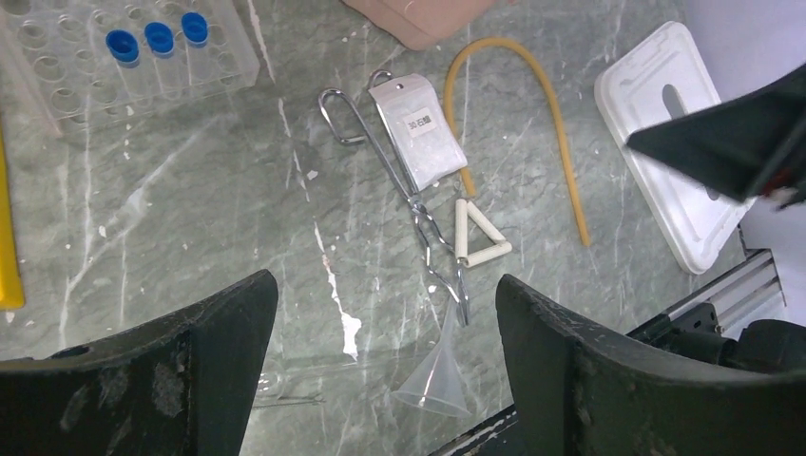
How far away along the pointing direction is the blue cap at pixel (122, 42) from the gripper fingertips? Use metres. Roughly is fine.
approx. 0.12 m

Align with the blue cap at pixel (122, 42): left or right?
left

